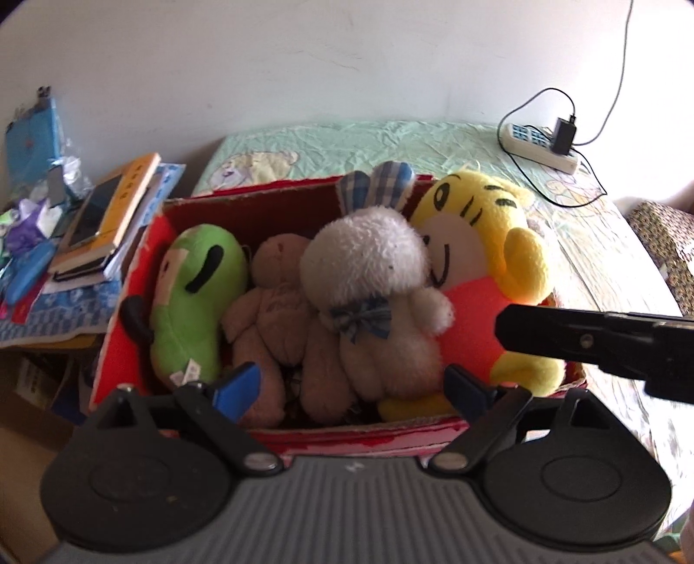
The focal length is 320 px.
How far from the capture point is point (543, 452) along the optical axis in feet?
0.185

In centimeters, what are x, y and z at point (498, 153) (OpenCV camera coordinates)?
(27.1, -25.9, 54.1)

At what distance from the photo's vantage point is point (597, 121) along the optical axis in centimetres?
58.1

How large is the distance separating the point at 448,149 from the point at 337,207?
383mm

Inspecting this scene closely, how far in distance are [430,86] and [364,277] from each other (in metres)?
0.576

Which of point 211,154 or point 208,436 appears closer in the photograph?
point 208,436

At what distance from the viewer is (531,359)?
0.126m

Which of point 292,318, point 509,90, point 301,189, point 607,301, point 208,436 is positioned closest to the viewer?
point 208,436

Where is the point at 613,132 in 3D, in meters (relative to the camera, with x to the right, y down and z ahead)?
(0.703, -0.428, 0.596)

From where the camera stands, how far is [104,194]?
42.5 cm

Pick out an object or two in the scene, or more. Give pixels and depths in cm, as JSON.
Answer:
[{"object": "red cardboard box", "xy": [130, 347], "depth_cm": 18.0}, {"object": "brown bear", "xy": [269, 295], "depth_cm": 23.0}, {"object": "phone", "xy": [98, 208], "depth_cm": 40.1}, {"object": "yellow tiger plush", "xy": [477, 225], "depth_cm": 17.8}, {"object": "white bunny", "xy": [369, 269], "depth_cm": 16.9}, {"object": "power strip", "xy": [538, 143], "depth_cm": 51.8}]

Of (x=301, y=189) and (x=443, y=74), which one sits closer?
(x=301, y=189)

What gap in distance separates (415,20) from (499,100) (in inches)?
10.19

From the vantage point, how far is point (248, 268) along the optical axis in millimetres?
252

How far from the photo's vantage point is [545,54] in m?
0.466

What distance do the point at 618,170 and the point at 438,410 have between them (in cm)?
100.3

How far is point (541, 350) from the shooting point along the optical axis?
0.322 ft

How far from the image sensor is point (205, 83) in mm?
495
